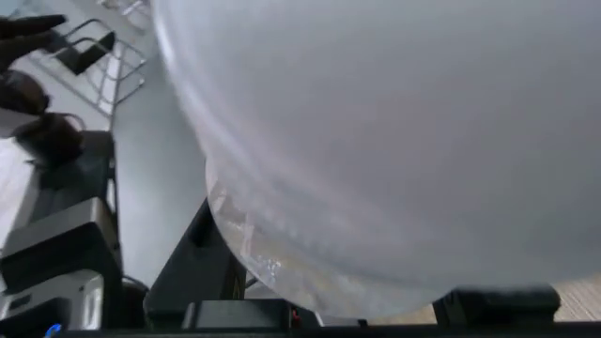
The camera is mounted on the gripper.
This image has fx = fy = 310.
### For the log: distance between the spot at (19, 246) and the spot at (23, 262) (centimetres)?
3.1 centimetres

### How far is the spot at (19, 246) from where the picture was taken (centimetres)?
49.7 centimetres

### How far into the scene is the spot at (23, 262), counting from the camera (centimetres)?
48.3 centimetres

